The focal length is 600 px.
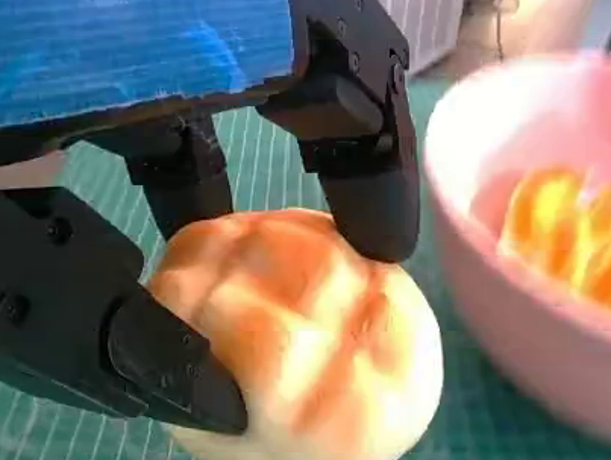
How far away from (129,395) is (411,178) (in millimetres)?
70

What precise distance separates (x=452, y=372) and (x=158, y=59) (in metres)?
0.228

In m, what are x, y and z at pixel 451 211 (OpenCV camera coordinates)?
(0.049, -0.006, 0.201)

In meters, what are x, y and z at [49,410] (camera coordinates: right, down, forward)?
(-0.104, 0.073, 0.241)

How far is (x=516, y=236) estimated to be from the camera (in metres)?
0.256

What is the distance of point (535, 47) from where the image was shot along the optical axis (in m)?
2.045

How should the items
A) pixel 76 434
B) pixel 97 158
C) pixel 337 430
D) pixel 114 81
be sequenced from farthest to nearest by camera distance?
pixel 97 158, pixel 76 434, pixel 337 430, pixel 114 81

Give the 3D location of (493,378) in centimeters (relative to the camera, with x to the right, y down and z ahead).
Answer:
(8.0, 6.3, 26.1)

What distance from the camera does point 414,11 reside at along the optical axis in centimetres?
169.8

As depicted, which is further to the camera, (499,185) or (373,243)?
(499,185)

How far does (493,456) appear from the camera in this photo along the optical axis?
23.4 centimetres

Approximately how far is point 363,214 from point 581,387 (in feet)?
0.361

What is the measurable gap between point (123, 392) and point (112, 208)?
267mm

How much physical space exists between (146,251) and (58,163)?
10.8 centimetres

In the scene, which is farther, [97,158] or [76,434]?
[97,158]

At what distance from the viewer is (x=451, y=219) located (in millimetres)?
202

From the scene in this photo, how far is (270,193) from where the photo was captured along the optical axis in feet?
1.172

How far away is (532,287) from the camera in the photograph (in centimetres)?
17.7

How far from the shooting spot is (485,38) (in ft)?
6.896

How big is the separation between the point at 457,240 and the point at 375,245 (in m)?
0.080

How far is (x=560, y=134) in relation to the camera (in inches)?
11.73

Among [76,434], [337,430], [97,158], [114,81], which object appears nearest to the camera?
[114,81]

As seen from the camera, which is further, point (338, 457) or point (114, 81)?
point (338, 457)
